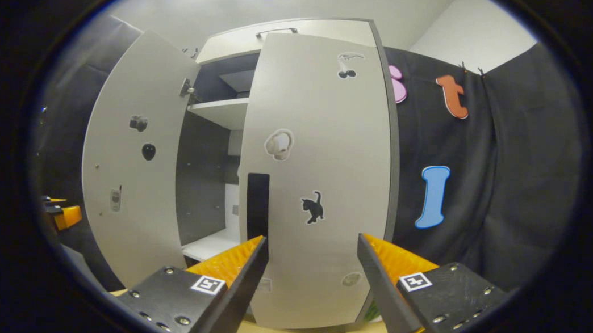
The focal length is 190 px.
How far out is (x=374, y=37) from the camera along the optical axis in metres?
0.314

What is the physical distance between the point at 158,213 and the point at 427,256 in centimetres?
106.9

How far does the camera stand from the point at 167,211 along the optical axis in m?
0.346

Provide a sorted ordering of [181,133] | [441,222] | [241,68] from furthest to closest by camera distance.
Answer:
[441,222] → [241,68] → [181,133]

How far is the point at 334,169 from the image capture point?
29.3 centimetres

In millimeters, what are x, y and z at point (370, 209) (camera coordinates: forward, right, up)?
(297, 130, -88)

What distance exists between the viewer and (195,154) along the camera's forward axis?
0.466 m

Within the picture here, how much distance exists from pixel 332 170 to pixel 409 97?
631 mm

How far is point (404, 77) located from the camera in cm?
61.8

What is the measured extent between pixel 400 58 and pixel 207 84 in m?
0.846

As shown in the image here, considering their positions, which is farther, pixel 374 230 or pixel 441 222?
pixel 441 222

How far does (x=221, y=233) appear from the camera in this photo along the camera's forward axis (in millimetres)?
570

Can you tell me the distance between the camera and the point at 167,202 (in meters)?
0.349

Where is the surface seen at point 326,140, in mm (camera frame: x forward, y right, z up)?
(292, 49, 49)

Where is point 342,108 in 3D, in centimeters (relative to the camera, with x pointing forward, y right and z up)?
(29.5, 8.0, 11.6)

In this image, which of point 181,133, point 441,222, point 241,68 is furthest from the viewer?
point 441,222

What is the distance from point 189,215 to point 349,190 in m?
0.437

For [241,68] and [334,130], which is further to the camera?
[241,68]

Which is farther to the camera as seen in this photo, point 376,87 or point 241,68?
point 241,68

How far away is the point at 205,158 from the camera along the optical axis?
515 millimetres

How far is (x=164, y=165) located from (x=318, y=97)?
0.376m

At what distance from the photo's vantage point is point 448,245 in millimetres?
589

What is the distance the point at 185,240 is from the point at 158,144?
0.304 m
